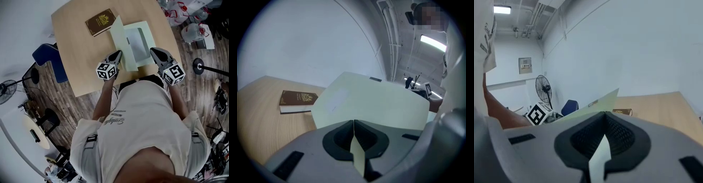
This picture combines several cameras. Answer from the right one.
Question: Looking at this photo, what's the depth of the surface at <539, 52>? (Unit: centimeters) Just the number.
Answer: 269

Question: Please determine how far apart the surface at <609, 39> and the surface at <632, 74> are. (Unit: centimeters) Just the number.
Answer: 54

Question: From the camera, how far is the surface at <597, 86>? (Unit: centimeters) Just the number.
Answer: 120

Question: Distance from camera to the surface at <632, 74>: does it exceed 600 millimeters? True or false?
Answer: True.

